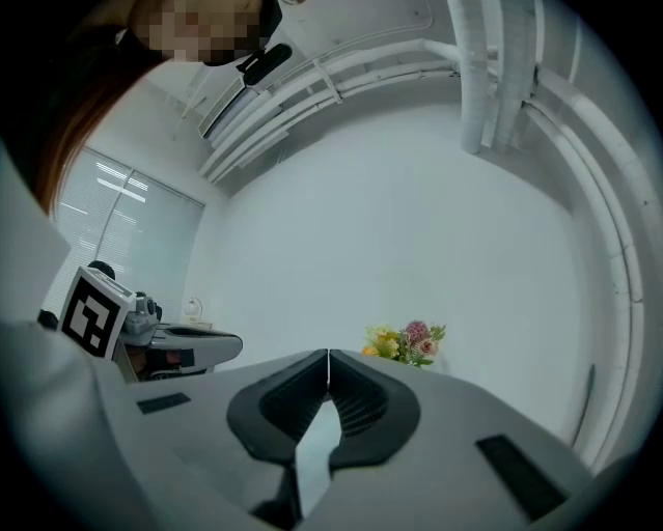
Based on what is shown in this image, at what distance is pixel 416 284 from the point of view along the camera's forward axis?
2.028 ft

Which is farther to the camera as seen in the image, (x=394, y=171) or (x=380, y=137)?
(x=380, y=137)

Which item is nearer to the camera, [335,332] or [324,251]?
[335,332]

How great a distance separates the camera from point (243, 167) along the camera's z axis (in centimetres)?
169.3

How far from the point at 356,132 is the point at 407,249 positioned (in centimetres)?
111.8

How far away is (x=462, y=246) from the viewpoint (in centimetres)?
56.1

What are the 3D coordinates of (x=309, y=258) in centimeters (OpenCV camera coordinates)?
(-13.1, -4.0, 93.4)

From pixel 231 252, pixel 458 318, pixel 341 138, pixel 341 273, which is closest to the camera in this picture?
pixel 458 318

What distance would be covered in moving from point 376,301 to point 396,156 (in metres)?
0.889

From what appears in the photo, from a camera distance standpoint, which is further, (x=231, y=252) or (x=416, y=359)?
(x=231, y=252)

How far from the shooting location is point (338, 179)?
100.3cm

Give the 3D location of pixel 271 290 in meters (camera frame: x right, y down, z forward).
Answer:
(-0.411, 0.173, 1.023)

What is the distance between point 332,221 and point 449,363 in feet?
3.010

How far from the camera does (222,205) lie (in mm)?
1931

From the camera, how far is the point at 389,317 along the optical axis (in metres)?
0.635

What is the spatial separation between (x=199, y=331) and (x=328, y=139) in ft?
5.392

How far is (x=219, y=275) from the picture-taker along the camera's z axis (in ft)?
4.916

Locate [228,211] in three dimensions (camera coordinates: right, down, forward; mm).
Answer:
(-1395, -751, 1857)

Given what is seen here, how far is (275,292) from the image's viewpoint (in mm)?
998

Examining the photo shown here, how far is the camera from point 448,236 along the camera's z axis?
1.964ft

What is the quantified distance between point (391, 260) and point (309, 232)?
54.4 cm

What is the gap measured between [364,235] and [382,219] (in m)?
0.126

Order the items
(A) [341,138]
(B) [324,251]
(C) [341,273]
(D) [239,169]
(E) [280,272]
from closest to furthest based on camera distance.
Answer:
1. (C) [341,273]
2. (B) [324,251]
3. (E) [280,272]
4. (A) [341,138]
5. (D) [239,169]
